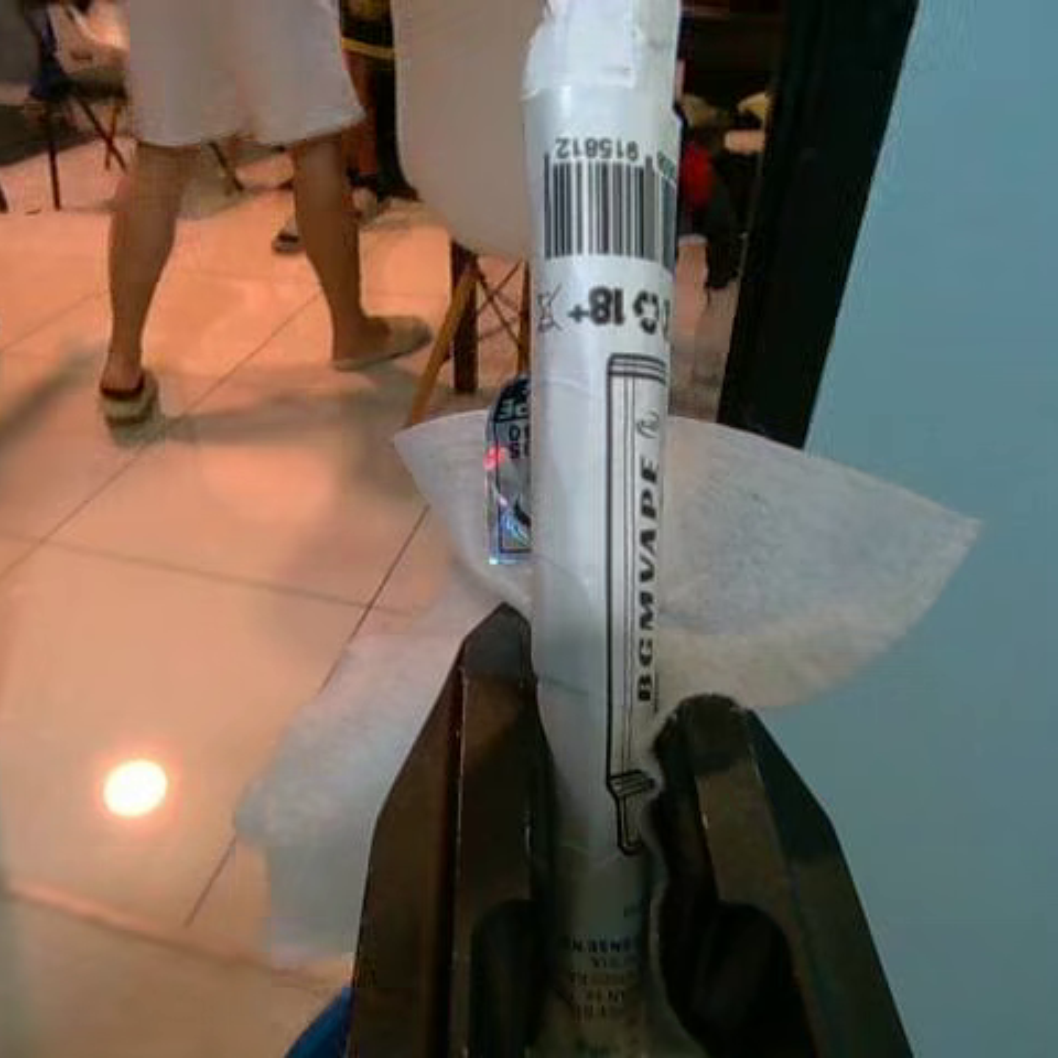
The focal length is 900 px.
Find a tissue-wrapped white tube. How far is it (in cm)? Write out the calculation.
Position in the image: (602, 126)
Edge pixels: (534, 527), (657, 527)
Span in the image = 657 − 534 = 123 px
Physical span ≈ 1.1 cm
Depth = focal length × physical span / span in the image = 900 × 1.1 / 123 = 8.0 cm
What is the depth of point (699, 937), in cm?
7.3
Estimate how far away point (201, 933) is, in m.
0.890
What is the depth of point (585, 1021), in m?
0.082
